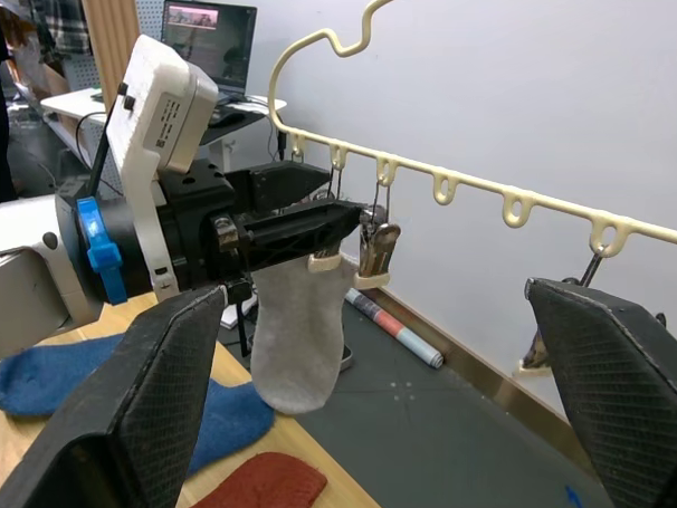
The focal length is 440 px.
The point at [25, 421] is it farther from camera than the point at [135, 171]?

yes

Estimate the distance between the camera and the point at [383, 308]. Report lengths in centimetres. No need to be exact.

roughly 132 centimetres

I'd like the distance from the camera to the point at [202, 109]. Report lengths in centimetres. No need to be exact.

roughly 16 centimetres

